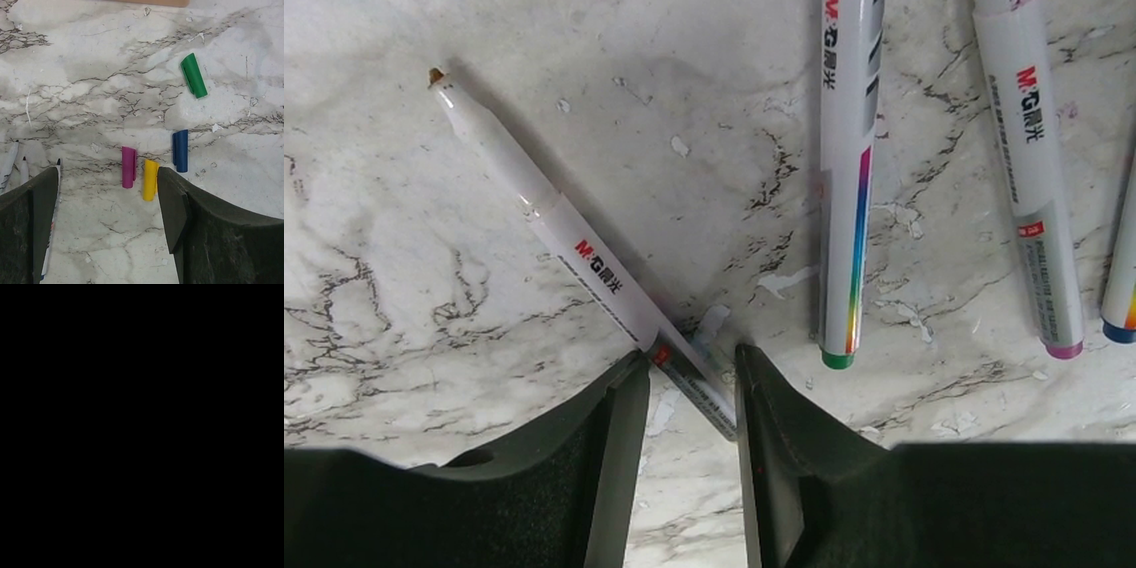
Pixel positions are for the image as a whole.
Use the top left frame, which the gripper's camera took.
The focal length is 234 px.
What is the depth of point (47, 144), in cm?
24.7
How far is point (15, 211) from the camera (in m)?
0.084
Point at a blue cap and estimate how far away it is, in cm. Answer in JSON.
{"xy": [180, 151], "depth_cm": 22.5}
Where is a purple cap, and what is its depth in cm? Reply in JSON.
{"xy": [128, 167], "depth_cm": 23.1}
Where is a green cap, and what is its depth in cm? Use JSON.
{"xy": [194, 74], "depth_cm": 21.8}
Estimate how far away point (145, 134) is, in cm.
23.6
